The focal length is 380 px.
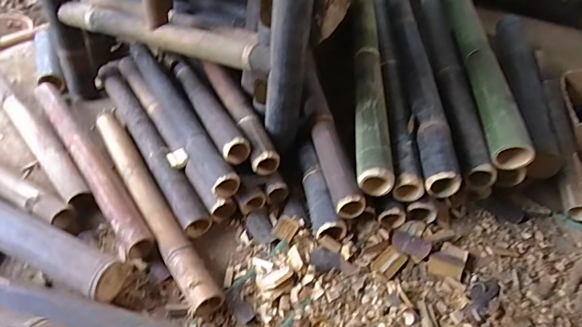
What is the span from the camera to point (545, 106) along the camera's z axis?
39.55 inches

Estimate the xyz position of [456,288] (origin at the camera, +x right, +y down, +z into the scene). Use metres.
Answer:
(0.299, 0.226, 0.710)

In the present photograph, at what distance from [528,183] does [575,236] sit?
18.0 cm

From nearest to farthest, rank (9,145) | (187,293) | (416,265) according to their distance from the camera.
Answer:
(187,293) → (416,265) → (9,145)

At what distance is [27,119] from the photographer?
93.7cm

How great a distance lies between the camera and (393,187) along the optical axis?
2.477 ft

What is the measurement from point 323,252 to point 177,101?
0.488 meters

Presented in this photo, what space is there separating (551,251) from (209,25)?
87.2cm

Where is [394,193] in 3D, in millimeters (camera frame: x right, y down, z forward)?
(207, 59, 777)

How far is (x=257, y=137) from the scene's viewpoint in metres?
0.825

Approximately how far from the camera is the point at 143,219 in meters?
0.753

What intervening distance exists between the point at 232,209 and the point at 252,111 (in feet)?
0.783

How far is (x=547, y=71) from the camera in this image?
116.3 cm

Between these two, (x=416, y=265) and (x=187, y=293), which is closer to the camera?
(x=187, y=293)

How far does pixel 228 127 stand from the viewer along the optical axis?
2.680 feet

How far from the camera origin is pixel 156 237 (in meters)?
0.727

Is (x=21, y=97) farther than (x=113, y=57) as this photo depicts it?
No

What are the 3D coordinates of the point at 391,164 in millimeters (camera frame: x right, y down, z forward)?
(197, 1, 761)

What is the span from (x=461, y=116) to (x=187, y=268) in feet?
2.201

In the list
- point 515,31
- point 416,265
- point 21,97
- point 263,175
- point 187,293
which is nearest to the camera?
point 187,293

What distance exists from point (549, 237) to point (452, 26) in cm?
62.5

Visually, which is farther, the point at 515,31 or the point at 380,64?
the point at 515,31

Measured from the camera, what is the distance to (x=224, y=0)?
1.012 m
